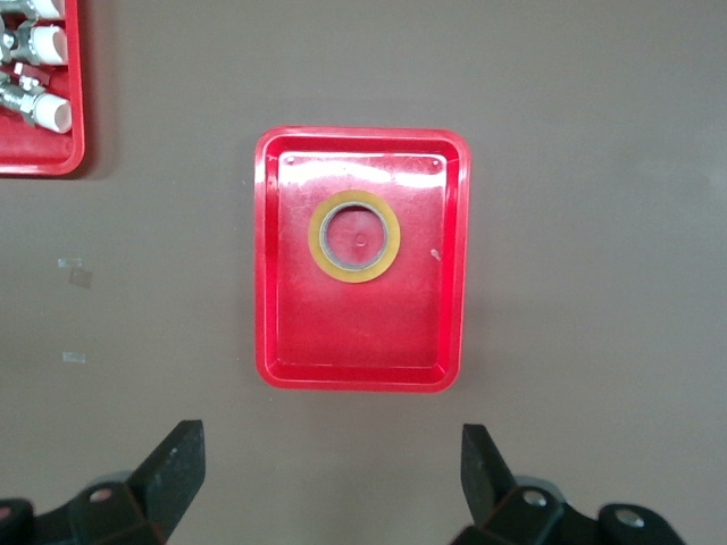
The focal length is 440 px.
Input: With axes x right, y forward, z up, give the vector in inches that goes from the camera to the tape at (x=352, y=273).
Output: (-0.7, 21.2, 0.1)
